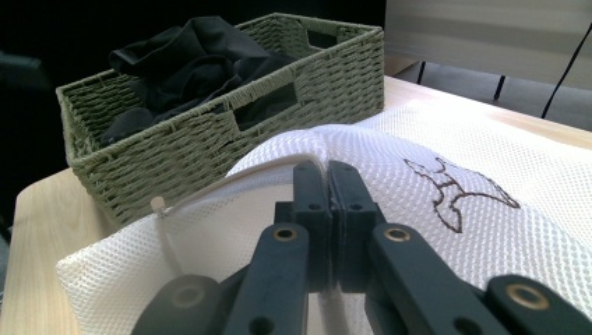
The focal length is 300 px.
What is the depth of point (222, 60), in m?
0.34
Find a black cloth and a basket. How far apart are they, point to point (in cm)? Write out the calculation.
Black cloth: pixel (203, 59), depth: about 33.8 cm
Basket: pixel (164, 164), depth: about 28.9 cm
Gap across the image: about 12.0 cm
Depth gap = 33.8 - 28.9 = 4.9 cm
Distance = sqrt(gap across the image^2 + depth gap^2) = sqrt(12.0^2 + 4.9^2) = 13.0 cm
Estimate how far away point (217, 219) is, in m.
0.16
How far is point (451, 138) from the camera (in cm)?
36.3
